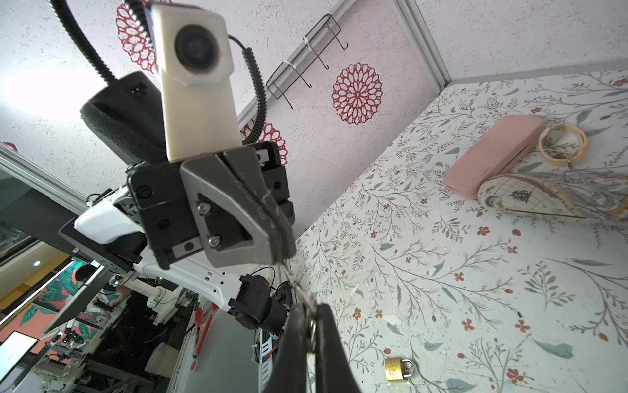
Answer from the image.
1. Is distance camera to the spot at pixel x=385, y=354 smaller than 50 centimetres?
Yes.
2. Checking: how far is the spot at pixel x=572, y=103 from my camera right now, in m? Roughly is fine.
Approximately 0.37 metres.
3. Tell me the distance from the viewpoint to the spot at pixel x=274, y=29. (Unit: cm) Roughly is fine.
Approximately 59 centimetres.
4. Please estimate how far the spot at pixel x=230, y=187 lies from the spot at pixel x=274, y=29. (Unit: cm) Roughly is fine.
Approximately 63 centimetres.
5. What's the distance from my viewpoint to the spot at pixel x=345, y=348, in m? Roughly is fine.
Approximately 0.38 metres.
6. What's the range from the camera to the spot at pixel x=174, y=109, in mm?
Approximately 129 millimetres.
